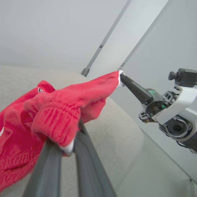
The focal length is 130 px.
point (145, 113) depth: 30.9 cm
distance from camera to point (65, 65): 113.8 cm
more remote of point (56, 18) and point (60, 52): Point (60, 52)
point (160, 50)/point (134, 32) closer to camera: Point (160, 50)
